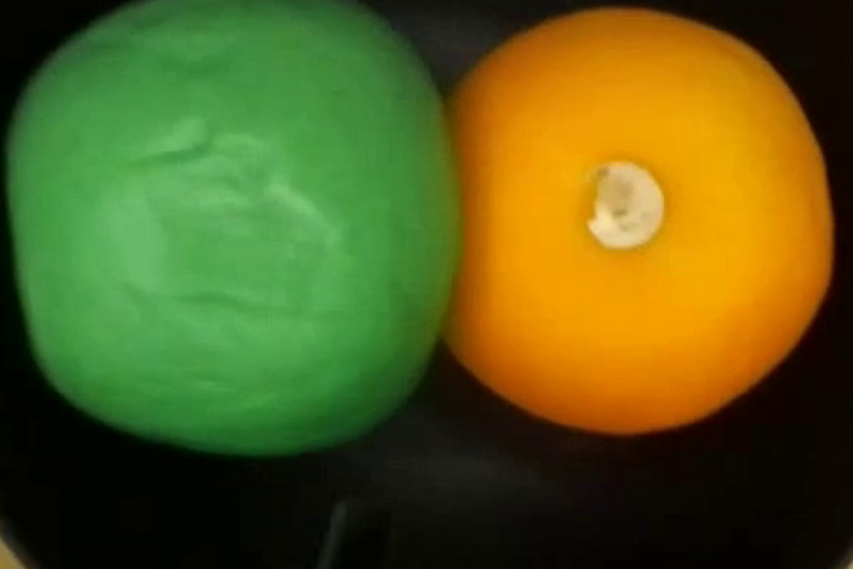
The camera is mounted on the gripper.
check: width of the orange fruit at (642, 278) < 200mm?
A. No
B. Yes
B.

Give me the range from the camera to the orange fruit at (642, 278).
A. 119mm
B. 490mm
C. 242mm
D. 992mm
C.

